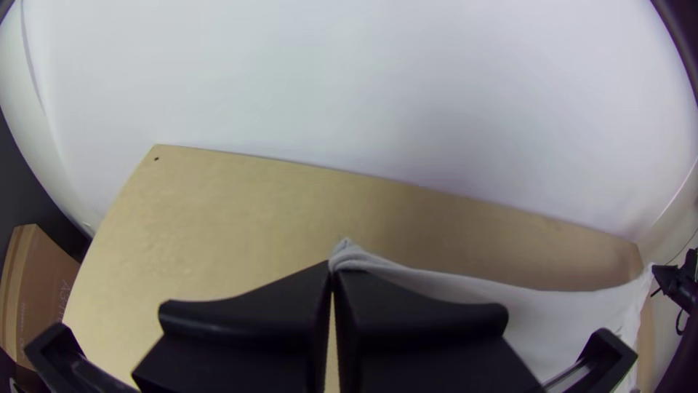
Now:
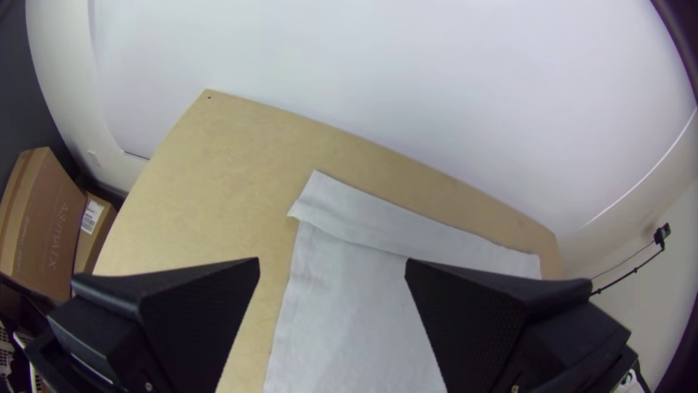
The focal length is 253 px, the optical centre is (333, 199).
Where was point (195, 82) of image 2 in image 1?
[139, 136]
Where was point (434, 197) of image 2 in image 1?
[545, 262]
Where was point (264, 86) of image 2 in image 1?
[233, 121]
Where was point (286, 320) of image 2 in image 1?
out of view
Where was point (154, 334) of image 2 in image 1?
on the gripper
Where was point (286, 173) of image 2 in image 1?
hidden
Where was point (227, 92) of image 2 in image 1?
[182, 142]
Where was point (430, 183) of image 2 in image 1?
[535, 237]
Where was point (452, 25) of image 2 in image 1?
out of view
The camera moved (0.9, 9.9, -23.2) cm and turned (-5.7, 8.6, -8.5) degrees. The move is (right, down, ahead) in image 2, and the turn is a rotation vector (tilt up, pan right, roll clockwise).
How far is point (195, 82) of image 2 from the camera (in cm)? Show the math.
Match in image 1: (139, 136)
Lens distortion: too large to triangulate
Depth by eye ≈ 44.4 cm
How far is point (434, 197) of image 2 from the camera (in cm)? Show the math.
Match in image 1: (545, 262)
Lens distortion: too large to triangulate
Depth by eye ≈ 51.4 cm
